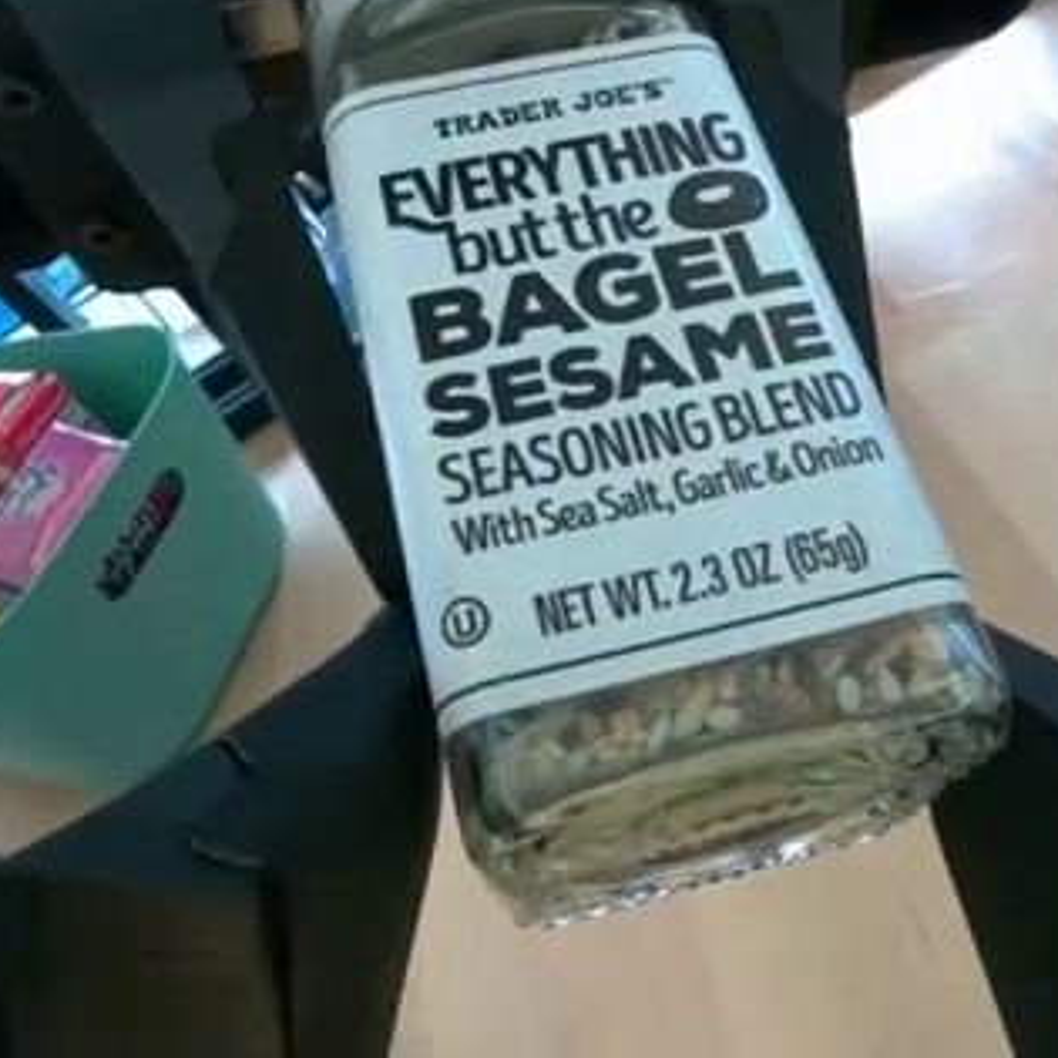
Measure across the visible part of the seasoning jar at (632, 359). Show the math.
True span ~ 4.0 cm
Endpoints: (383, 429), (833, 304)
Span in pixels = sqrt((833 - 383)**2 + (429 - 304)**2) = 467 px
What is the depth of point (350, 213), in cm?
10.2
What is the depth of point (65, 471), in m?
0.425
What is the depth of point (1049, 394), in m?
0.375
